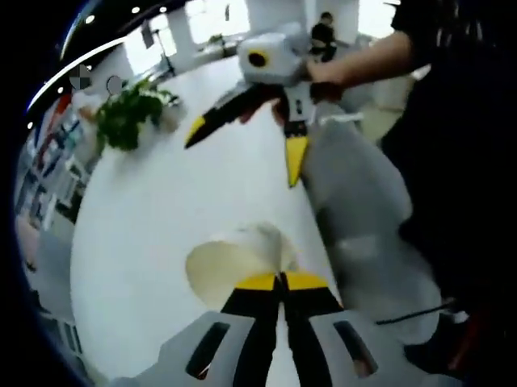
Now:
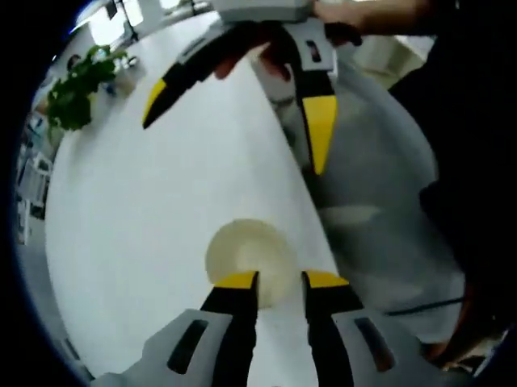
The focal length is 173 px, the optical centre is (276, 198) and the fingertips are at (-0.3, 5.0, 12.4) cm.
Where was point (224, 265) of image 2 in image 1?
[242, 271]
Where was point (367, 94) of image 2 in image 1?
[355, 142]
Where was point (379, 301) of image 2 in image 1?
[372, 312]
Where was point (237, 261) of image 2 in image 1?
[255, 268]
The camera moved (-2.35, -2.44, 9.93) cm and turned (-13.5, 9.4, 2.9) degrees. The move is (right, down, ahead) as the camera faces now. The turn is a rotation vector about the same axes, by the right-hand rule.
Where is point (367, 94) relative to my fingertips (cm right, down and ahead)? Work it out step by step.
Same point in image 1: (355, 142)
Lens distortion: too large to triangulate
Estimated depth ≈ 17.4 cm
Right of the camera ≈ 12.0 cm
Down from the camera ≈ -13.8 cm
From the fingertips = (right, down, depth) - fingertips = (12.0, -13.8, 17.4) - (-0.3, 5.0, 12.4) = (12.3, -18.8, 5.0) cm
Between the fingers? no
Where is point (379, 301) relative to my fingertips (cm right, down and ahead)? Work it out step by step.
Same point in image 1: (372, 312)
Lens distortion: significant, but it mostly cancels in the depth
Without the rotation = (372, 312) rotated by (13.5, -9.4, -2.9) degrees = (334, 252)
Disparity in y = 252 - 301 = -49 px
Pixels from centre = 252 - 198 = 54 px
Depth = (focal length × move down - pixels from centre × move ahead) / disparity = (173 × (-2.44) - 54 × 9.93) / (-49) = (-422.12 - 536.22) / (-49) = -958.34 / (-49) = 19.6 cm
Right of the camera ≈ 15.8 cm
Down from the camera ≈ 15.9 cm
From the fingertips = (right, down, depth) - fingertips = (15.8, 15.9, 19.6) - (-0.3, 5.0, 12.4) = (16.1, 10.9, 7.2) cm
Between the fingers? no
